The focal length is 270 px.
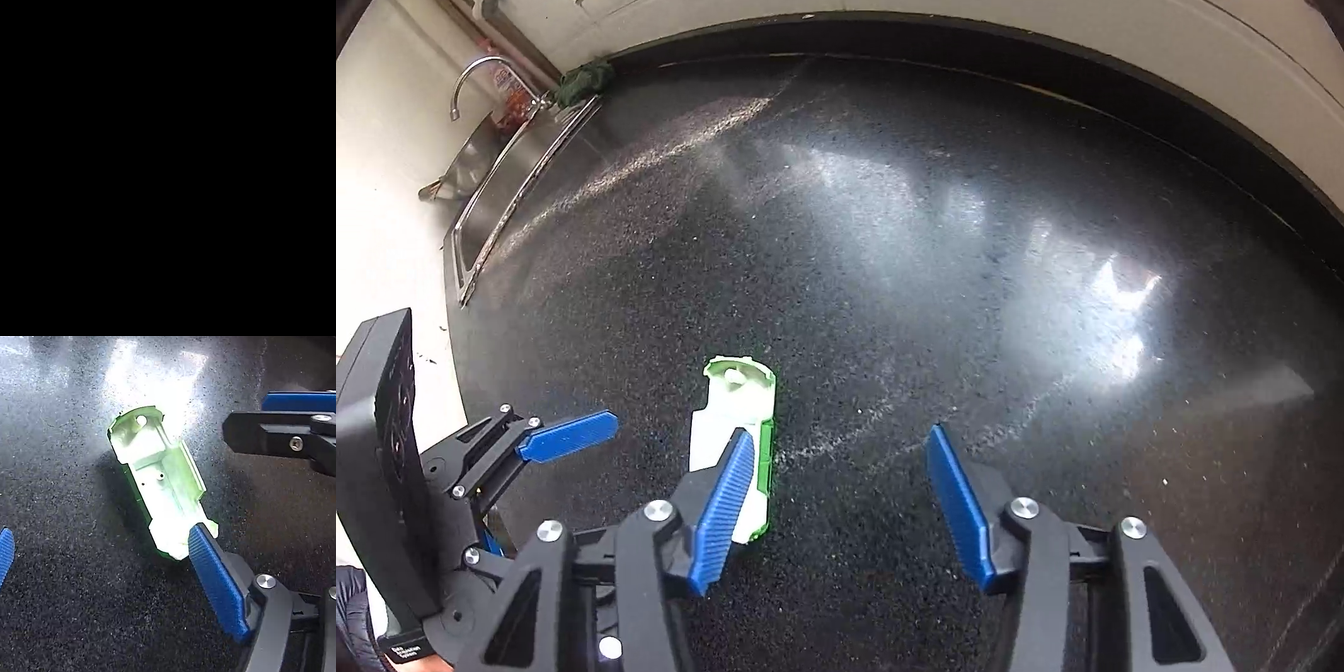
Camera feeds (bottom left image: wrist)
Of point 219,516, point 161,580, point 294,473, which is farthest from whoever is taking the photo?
point 294,473

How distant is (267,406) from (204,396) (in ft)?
0.172

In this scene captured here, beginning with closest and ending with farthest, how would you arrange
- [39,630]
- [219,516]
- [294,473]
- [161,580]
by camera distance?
[39,630] < [161,580] < [219,516] < [294,473]

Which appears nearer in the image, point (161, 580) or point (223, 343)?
point (161, 580)

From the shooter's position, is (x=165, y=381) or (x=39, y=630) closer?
(x=39, y=630)

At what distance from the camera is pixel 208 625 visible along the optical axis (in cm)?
15.4

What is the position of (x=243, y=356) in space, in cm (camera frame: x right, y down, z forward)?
(8.0, -13.4, 22.6)

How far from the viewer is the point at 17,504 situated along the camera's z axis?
0.126 metres

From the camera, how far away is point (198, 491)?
0.484 feet

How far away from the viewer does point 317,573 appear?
0.653ft

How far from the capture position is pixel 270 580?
0.277 ft

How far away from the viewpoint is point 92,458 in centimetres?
14.8

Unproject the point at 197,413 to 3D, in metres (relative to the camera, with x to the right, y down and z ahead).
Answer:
(0.022, -0.063, 0.184)

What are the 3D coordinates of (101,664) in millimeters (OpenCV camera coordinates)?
(-29, 88, 126)

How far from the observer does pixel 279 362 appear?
24.9 cm

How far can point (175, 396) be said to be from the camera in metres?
0.180

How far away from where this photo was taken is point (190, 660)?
14.5cm

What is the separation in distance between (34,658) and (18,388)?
0.159m

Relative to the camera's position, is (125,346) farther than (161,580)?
Yes

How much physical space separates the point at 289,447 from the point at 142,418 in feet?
0.248

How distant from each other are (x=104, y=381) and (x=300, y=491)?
175 mm
